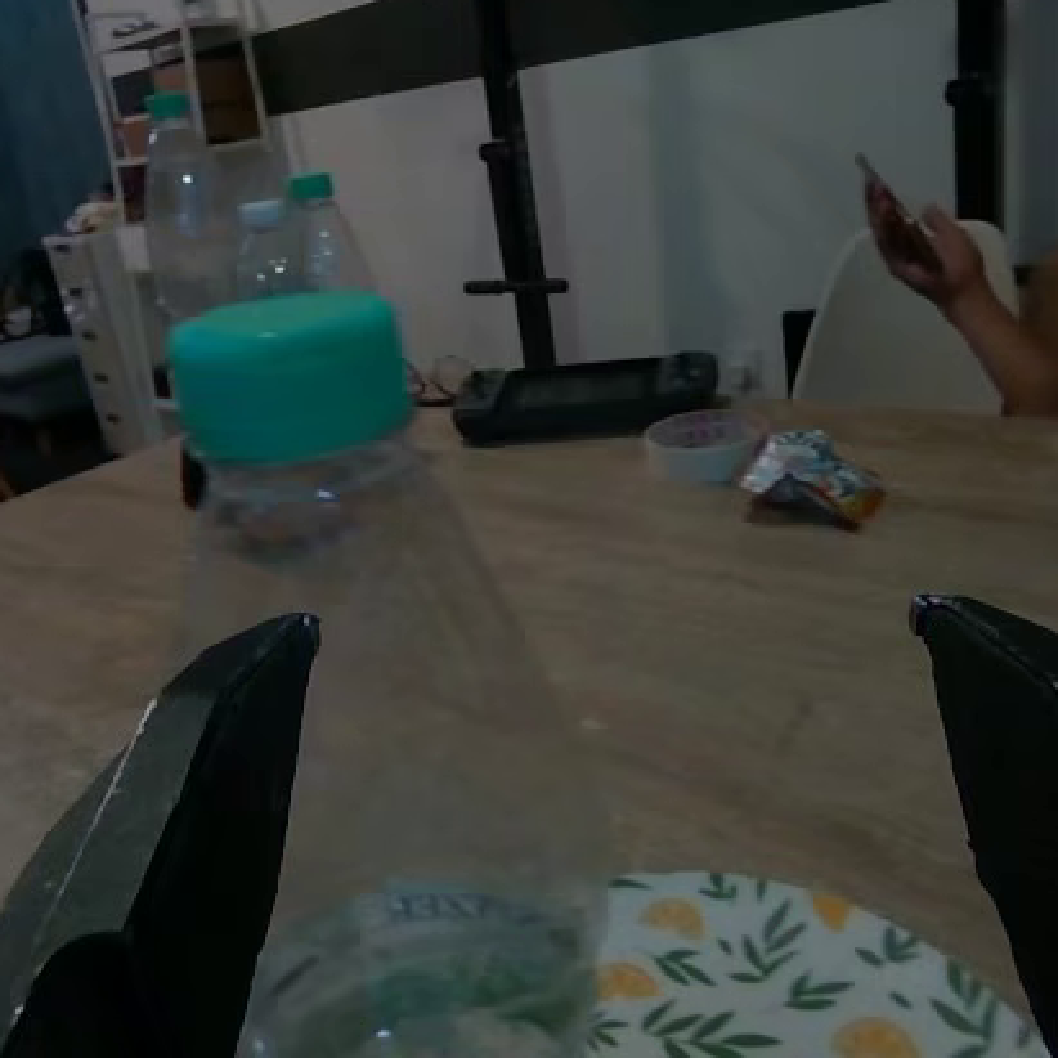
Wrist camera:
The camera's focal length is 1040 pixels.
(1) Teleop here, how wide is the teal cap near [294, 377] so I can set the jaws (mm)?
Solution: 28
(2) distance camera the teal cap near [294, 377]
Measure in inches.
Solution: 4.8
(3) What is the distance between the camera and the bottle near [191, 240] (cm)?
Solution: 68.7
